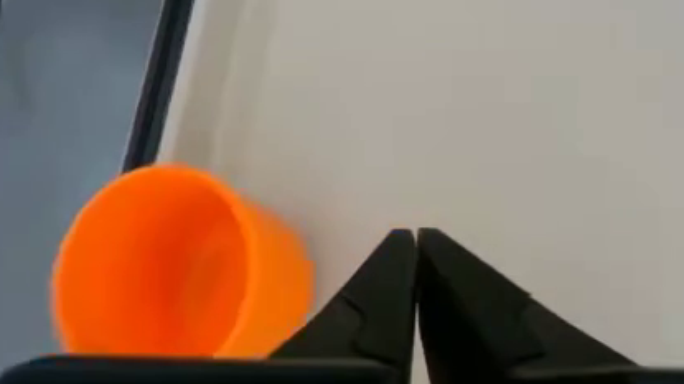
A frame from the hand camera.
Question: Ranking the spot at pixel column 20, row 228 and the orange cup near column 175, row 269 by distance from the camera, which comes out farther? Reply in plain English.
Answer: When the spot at pixel column 20, row 228 and the orange cup near column 175, row 269 are compared by camera distance, the farther is the spot at pixel column 20, row 228.

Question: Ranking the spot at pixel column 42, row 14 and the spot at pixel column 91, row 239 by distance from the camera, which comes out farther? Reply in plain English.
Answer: When the spot at pixel column 42, row 14 and the spot at pixel column 91, row 239 are compared by camera distance, the farther is the spot at pixel column 42, row 14.

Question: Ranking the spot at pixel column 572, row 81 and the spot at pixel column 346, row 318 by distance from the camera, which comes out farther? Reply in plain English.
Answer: When the spot at pixel column 572, row 81 and the spot at pixel column 346, row 318 are compared by camera distance, the farther is the spot at pixel column 572, row 81.

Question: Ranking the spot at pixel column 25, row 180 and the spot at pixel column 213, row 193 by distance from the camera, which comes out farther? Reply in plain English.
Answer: When the spot at pixel column 25, row 180 and the spot at pixel column 213, row 193 are compared by camera distance, the farther is the spot at pixel column 25, row 180.

